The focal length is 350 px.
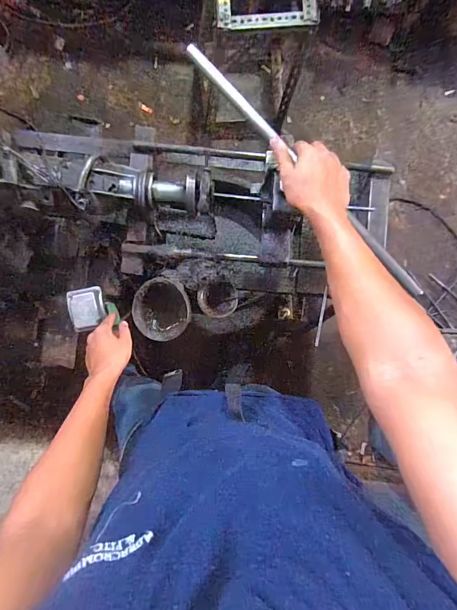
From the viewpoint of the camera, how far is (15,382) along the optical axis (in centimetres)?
128.9

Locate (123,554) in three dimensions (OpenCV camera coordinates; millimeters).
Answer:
(-68, 161, 224)

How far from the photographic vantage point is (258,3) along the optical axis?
1.19 metres

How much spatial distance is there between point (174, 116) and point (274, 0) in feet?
1.65

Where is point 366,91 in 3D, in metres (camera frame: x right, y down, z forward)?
(0.550, -0.850, 1.379)

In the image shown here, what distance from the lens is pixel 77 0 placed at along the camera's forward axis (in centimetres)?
130.2

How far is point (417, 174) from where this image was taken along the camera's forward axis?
4.785 feet

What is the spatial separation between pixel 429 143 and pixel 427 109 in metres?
0.14

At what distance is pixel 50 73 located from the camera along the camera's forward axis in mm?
1318

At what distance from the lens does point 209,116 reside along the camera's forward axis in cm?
127.4

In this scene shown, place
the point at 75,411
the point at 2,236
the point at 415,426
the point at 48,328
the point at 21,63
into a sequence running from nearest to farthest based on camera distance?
the point at 415,426 → the point at 75,411 → the point at 2,236 → the point at 48,328 → the point at 21,63

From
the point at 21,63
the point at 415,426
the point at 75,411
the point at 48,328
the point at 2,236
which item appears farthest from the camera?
the point at 21,63

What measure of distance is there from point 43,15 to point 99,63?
9.41 inches

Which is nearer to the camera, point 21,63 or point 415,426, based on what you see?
point 415,426

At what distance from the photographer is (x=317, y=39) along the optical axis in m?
1.26

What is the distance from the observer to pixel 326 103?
4.485 feet

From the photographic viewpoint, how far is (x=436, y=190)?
144.0 centimetres

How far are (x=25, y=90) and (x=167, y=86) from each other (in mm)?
518

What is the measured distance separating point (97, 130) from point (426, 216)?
1241 millimetres

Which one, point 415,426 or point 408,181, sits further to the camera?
point 408,181

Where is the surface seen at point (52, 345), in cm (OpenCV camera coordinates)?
(-58.7, 13.5, 115.8)

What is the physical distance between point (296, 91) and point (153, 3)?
2.052 feet

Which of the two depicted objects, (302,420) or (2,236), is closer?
(302,420)
